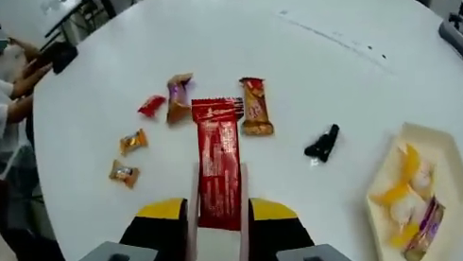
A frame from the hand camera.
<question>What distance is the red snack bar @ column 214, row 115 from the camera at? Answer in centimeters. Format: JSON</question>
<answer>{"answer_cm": 13.7}</answer>
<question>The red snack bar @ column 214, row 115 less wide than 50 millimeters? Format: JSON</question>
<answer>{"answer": true}</answer>
